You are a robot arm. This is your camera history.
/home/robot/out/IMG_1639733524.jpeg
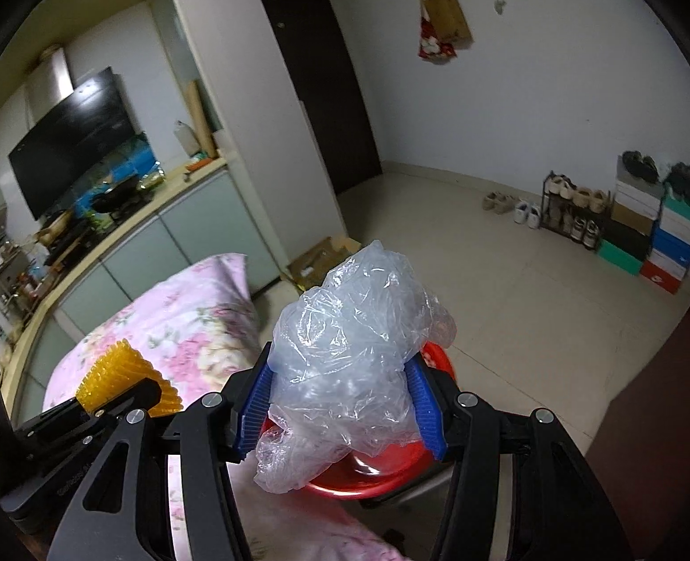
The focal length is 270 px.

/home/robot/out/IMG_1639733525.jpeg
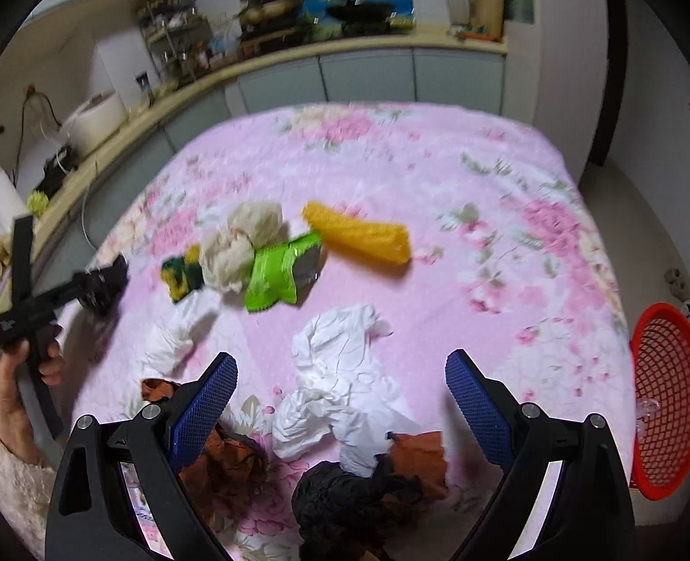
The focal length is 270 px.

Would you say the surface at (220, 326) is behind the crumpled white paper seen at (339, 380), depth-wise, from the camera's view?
Yep.

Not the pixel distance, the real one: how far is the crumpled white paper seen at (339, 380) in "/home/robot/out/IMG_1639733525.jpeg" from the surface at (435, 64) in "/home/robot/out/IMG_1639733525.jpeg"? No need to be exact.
Straight line: 113 cm.

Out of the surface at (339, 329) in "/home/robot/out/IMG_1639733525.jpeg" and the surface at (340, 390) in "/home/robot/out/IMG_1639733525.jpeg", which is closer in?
The surface at (340, 390) in "/home/robot/out/IMG_1639733525.jpeg" is closer to the camera.

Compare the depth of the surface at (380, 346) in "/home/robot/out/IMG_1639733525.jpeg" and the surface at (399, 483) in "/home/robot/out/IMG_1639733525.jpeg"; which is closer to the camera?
Looks like the surface at (399, 483) in "/home/robot/out/IMG_1639733525.jpeg".

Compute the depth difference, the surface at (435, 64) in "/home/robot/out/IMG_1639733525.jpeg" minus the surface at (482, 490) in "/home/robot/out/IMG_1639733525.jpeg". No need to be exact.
I'd say 66 cm.

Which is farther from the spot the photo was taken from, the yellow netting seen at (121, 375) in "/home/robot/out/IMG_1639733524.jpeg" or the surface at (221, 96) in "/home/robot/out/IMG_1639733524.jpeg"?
The surface at (221, 96) in "/home/robot/out/IMG_1639733524.jpeg" sits farther back.

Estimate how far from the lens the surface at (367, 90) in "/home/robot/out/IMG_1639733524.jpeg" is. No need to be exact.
186 cm.

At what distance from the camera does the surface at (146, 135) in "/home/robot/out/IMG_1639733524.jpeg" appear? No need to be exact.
114 cm.

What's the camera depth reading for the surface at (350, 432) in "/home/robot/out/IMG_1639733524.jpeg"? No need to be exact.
Maybe 10 cm.

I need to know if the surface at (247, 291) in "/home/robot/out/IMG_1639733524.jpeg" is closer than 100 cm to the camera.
Yep.

